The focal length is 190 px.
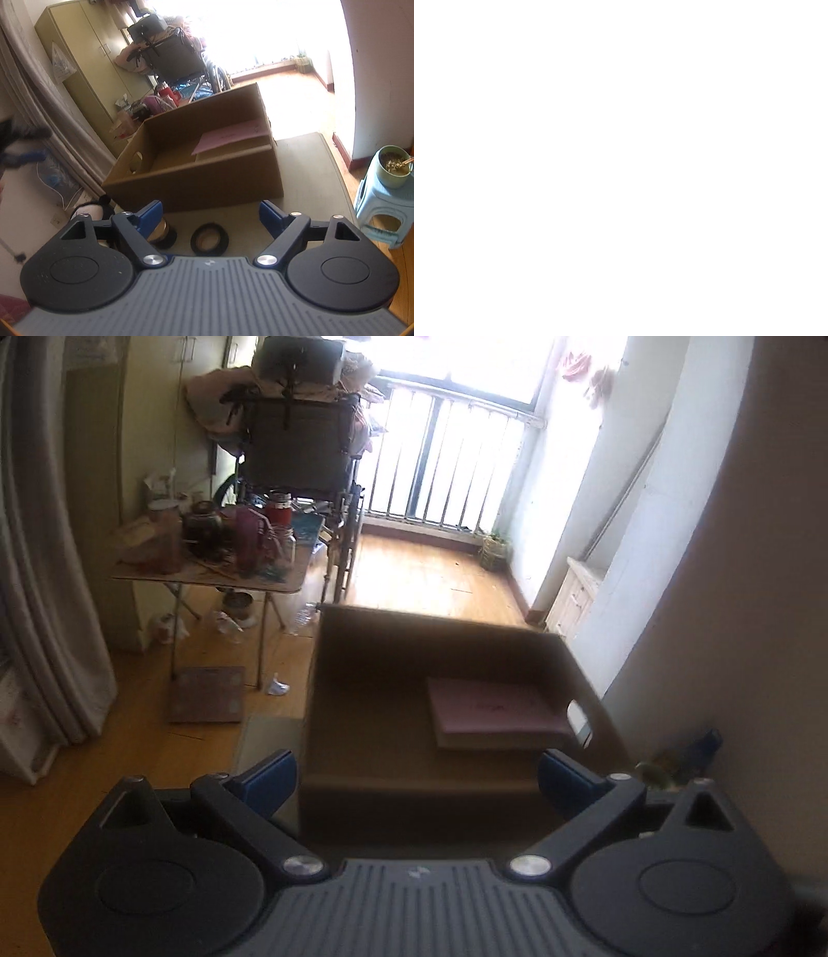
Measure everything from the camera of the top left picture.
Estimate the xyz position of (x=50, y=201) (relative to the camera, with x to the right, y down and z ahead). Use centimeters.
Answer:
(-134.5, 31.7, 121.0)

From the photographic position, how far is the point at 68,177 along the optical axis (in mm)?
1186

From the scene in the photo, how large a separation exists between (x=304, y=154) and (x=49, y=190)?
1641 millimetres

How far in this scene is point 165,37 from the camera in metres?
1.251

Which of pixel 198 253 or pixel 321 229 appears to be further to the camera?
pixel 198 253

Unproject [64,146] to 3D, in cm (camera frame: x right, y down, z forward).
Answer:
(-101.4, -12.5, 107.7)

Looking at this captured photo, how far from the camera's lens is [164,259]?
0.060m

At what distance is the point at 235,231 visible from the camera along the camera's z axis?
31.9cm

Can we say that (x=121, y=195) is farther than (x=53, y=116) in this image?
No

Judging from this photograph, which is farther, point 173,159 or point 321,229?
point 173,159

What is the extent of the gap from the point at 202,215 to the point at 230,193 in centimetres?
7.8

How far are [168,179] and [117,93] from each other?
1.509 m

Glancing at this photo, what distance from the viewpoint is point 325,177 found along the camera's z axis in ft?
1.039

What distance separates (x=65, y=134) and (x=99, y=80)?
55.0 centimetres

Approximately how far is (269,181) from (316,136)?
205 mm

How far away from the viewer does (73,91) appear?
1231 millimetres

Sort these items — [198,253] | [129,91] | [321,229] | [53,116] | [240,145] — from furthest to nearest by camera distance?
[129,91] > [53,116] > [240,145] > [198,253] > [321,229]

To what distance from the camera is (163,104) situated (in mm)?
1136

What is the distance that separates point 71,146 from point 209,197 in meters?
1.252

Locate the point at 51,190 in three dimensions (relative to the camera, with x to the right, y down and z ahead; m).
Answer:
(-1.225, 0.199, 1.117)

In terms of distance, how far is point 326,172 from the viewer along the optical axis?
0.325m

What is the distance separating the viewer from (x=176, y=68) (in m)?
1.529

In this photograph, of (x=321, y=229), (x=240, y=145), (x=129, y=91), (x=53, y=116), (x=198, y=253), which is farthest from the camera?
(x=129, y=91)
